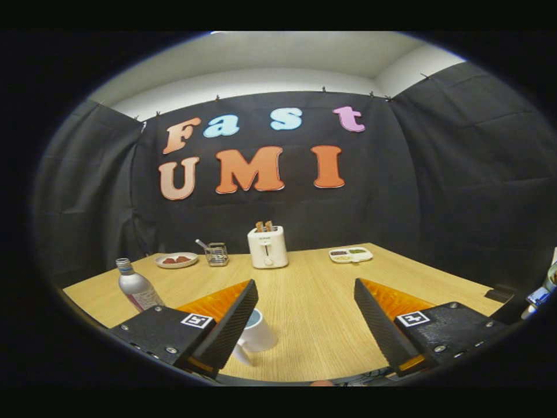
### What's the spatial distance between the spot at pixel (376, 137) and the spot at pixel (389, 276), in cm? Answer in JSON.
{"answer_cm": 83.7}

### So is the spot at pixel (359, 81) further from the camera than 200 centimeters, would you say? Answer in JSON.
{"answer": false}

### Say how far the spot at pixel (393, 277) is from the spot at pixel (183, 208). (in cm) Answer in JSON.
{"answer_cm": 98.8}

### What's the depth to the spot at pixel (183, 208), in cm? Answer in JSON.
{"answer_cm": 92.6}

### From where this photo was taken, how far away is the spot at pixel (389, 276), in cm? Answer in JSON.
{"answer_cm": 41.6}

### I'm trying to tell which is farther from the camera, the spot at pixel (393, 277) or the spot at pixel (322, 83). Answer in JSON.
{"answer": "spot at pixel (322, 83)"}

### What's the distance from my viewpoint to the spot at pixel (192, 123), in cm? Answer in JSON.
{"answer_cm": 95.3}

